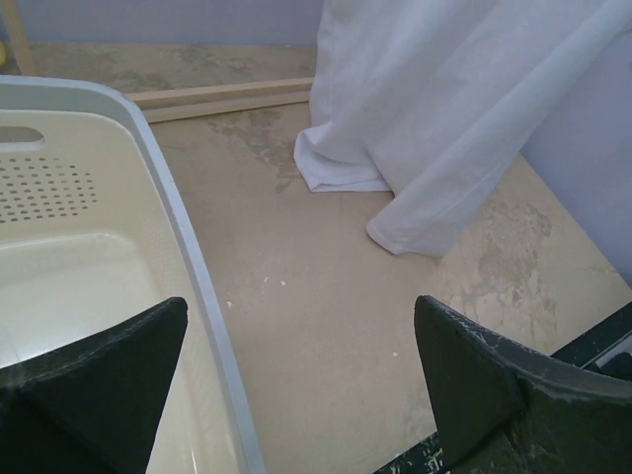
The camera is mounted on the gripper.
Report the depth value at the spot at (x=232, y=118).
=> approx. 60.0 centimetres
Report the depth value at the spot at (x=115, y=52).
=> approx. 59.6 centimetres
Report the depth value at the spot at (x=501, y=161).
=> approx. 41.0 centimetres
